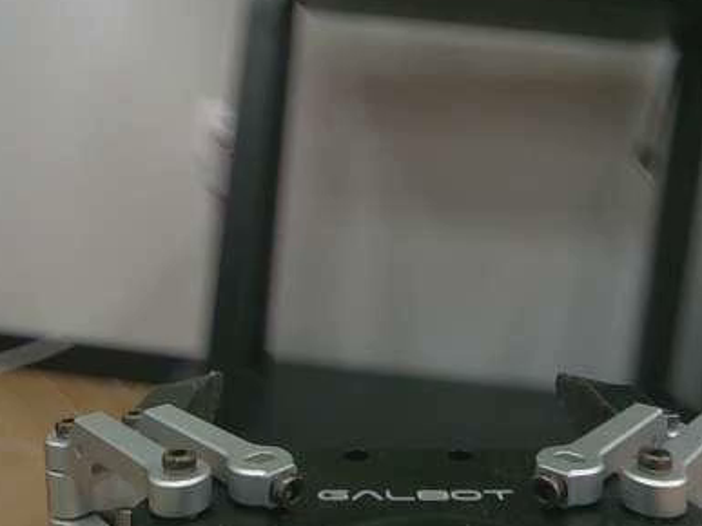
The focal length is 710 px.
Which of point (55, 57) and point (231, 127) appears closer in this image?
point (231, 127)

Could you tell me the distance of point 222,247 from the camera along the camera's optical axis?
73.0 cm

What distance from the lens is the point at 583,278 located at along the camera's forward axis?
1.019m

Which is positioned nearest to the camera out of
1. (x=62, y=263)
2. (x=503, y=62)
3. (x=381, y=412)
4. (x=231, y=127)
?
(x=231, y=127)

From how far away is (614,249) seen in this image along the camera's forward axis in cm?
100.8

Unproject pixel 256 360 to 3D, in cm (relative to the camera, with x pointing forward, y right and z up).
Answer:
(92.2, -12.1, -12.4)

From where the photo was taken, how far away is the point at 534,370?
41.23 inches

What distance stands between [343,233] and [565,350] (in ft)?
1.198

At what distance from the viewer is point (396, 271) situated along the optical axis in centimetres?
103.6

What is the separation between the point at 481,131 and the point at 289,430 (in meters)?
0.489

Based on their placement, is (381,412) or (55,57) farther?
(55,57)

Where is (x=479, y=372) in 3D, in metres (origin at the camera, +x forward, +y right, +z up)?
(1.051, 0.188, -0.160)

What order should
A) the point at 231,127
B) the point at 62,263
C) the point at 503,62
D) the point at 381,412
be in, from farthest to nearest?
the point at 62,263 > the point at 503,62 > the point at 381,412 > the point at 231,127

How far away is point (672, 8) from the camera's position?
0.698 m

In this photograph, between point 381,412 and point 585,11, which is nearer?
point 585,11

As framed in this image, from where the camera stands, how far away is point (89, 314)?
1085mm

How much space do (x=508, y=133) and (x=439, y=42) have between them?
0.160m

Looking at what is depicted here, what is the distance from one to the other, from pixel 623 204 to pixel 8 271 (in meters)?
0.917

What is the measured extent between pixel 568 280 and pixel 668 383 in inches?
7.55

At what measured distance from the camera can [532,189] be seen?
100.3 centimetres

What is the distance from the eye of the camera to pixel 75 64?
40.23 inches

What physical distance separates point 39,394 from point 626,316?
85.4 centimetres

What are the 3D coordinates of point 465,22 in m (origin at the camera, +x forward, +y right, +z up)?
(0.876, 0.143, 0.302)
